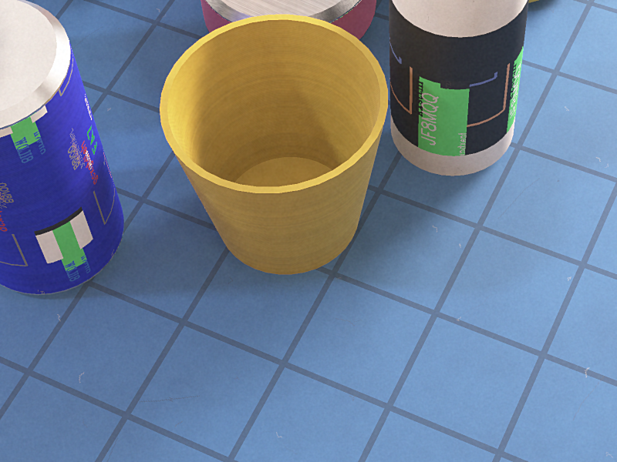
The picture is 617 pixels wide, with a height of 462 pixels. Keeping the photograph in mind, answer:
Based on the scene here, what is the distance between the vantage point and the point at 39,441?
1.753ft

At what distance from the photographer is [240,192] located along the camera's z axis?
1.634ft

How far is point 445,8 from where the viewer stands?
0.504 meters

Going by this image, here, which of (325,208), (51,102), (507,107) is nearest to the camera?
(51,102)

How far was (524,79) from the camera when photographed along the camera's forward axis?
62.2 centimetres

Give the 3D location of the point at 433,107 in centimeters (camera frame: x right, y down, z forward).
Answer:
(5.3, -5.2, 55.6)

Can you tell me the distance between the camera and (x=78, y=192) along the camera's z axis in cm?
52.6

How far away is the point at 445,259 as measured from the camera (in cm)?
57.0

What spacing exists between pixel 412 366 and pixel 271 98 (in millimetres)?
131

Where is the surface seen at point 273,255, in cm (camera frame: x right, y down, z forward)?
(-1.5, 1.0, 55.1)

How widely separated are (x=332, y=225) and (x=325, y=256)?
0.092 feet

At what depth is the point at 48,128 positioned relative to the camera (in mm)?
487

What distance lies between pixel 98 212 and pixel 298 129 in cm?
9.9

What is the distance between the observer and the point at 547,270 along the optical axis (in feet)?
1.850

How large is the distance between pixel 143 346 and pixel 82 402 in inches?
1.36

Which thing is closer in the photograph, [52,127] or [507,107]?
[52,127]

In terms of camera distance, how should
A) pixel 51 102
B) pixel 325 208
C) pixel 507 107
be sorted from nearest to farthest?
1. pixel 51 102
2. pixel 325 208
3. pixel 507 107

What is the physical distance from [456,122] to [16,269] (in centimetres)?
19.5

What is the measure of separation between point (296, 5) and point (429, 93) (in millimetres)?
94

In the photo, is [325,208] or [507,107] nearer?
[325,208]

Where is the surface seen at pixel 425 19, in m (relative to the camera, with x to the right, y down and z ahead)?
(0.045, -0.082, 0.514)

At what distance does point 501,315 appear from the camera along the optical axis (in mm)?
553
